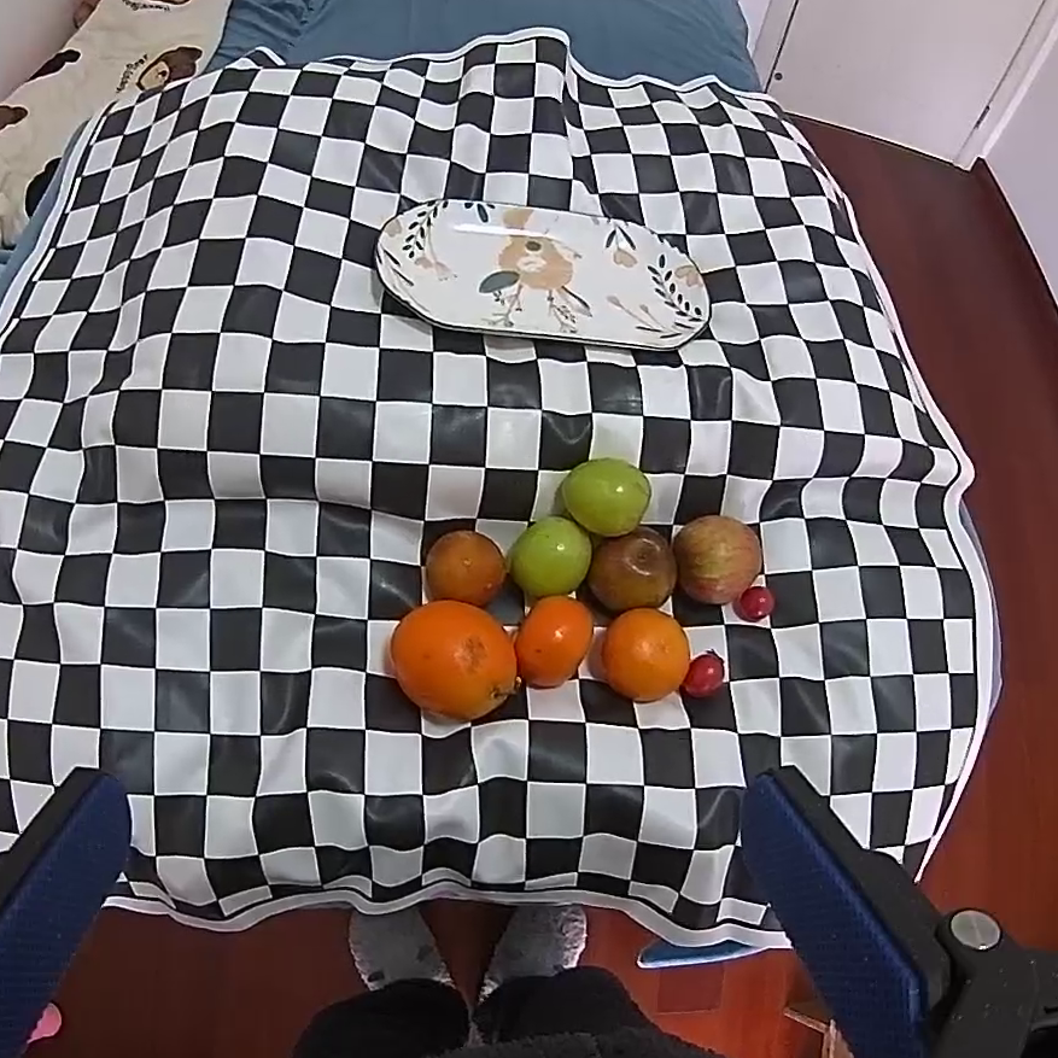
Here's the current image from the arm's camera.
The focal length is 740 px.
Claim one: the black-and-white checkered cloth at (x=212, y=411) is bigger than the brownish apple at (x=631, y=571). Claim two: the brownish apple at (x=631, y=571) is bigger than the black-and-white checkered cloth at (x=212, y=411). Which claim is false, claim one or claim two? claim two
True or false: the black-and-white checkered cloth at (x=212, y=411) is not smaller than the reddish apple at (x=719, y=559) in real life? true
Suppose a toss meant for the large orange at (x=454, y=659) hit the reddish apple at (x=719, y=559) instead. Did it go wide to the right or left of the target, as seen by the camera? right
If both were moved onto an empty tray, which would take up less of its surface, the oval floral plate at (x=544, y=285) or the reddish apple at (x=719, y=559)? the reddish apple
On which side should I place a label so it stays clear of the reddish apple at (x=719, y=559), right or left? left
